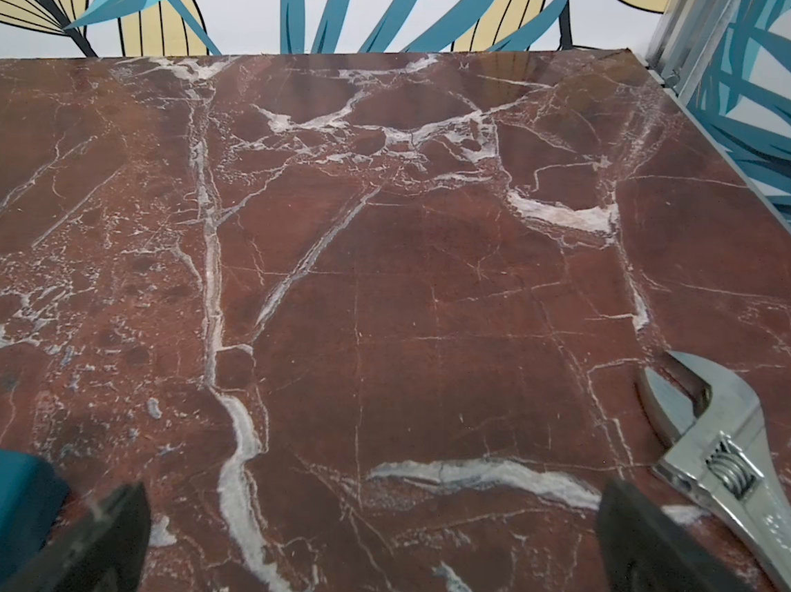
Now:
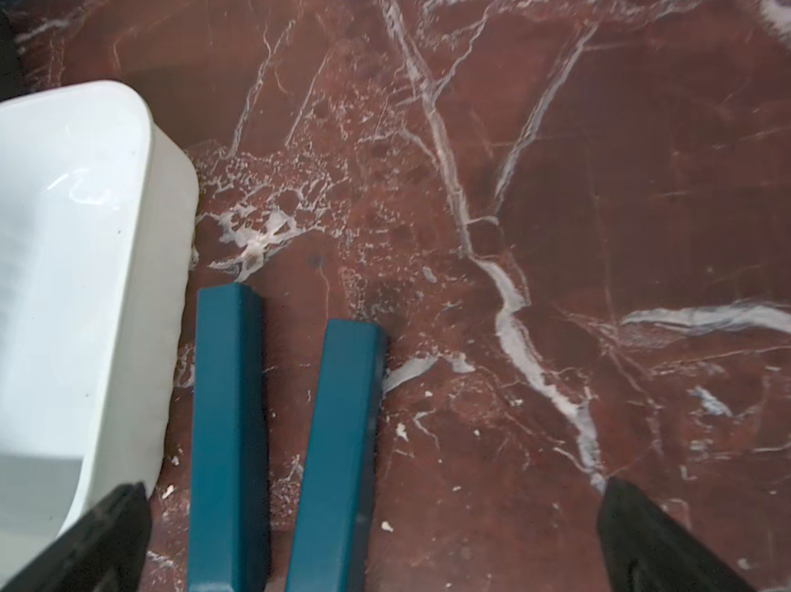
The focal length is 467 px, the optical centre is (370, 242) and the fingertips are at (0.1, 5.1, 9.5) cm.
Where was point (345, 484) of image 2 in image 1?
out of view
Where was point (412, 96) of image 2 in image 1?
[195, 219]
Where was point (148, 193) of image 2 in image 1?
out of view
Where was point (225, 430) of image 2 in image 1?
out of view
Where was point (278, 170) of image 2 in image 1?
[9, 270]
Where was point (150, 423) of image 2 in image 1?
out of view
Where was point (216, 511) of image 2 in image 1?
out of view
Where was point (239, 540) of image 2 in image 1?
out of view
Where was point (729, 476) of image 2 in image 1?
out of view
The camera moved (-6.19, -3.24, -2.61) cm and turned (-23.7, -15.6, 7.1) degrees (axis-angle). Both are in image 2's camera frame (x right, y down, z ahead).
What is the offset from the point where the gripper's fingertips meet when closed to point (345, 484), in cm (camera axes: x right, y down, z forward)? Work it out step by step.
Match in image 1: out of view, so can't triangulate
Estimated depth ≈ 20.7 cm
Right of the camera ≈ -1.1 cm
Down from the camera ≈ 10.1 cm
Offset = (right, down, depth) - fingertips = (-1.1, 10.1, 20.7) - (0.1, 5.1, 9.5) = (-1.2, 5.0, 11.2) cm
Would closing now pinch that exact spot? no
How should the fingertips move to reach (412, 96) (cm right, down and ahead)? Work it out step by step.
Match in image 1: (195, 219)
Lens distortion: small
With the camera's turn undone = (195, 219) rotated by (23.7, 15.6, -7.1) degrees = (307, 33)
Shift in x = 307 - 412 = -105 px
Pixels from centre = 307 - 370 = -63 px
Depth = (focal length * move right - pixels from centre * move ahead) / shift = (467 * (-6.19) - (-63) * (-2.61)) / (-105) = (-2890.73 - 164.43) / (-105) = -3055.16 / (-105) = 29.1 cm
Right of the camera ≈ 2.6 cm
Down from the camera ≈ -8.4 cm
Offset = (right, down, depth) - fingertips = (2.6, -8.4, 29.1) - (0.1, 5.1, 9.5) = (2.5, -13.5, 19.6) cm
Would closing now pinch that exact spot? no
